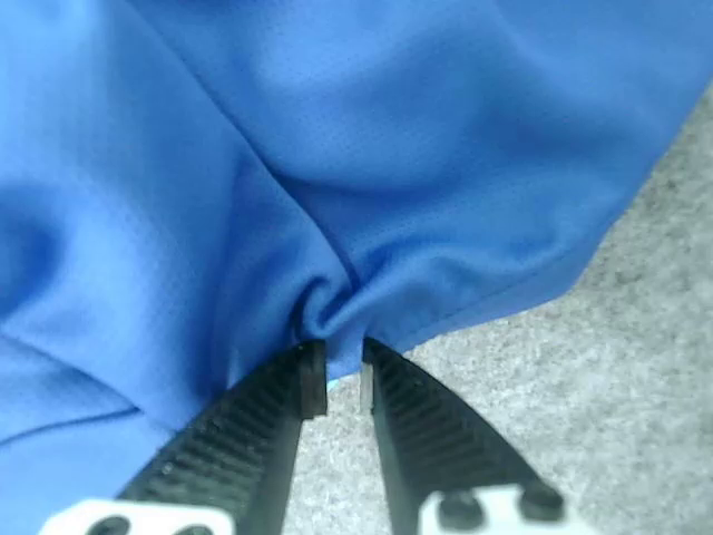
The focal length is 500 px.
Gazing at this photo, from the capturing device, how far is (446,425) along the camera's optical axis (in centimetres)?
9.8

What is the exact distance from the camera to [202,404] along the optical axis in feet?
0.31

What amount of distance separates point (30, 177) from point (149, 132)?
0.64 inches

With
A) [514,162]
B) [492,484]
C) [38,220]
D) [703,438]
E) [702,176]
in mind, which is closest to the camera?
[38,220]

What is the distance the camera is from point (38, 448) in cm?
8.8

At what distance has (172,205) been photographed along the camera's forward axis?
2.82 inches

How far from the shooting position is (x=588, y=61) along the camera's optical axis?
99 mm

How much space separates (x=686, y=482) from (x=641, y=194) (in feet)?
0.35

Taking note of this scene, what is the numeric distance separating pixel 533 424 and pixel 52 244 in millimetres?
142

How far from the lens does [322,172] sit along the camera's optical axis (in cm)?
10.2

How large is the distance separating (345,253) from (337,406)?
6.3 cm

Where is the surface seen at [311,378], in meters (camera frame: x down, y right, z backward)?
(0.025, -0.010, -0.113)

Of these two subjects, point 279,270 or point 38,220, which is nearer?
point 38,220

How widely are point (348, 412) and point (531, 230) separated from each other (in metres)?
0.08

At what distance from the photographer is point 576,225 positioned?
109 millimetres

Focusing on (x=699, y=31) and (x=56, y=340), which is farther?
(x=699, y=31)

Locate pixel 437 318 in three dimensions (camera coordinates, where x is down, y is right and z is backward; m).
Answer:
(0.012, 0.020, -0.119)

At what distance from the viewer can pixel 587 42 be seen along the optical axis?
0.10 meters

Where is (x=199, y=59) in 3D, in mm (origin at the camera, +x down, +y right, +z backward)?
(-37, -27, -89)

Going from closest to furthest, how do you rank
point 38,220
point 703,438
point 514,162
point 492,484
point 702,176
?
point 38,220, point 492,484, point 514,162, point 702,176, point 703,438

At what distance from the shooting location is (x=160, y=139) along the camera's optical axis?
0.229ft

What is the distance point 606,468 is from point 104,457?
151mm

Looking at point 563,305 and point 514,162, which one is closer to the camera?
point 514,162
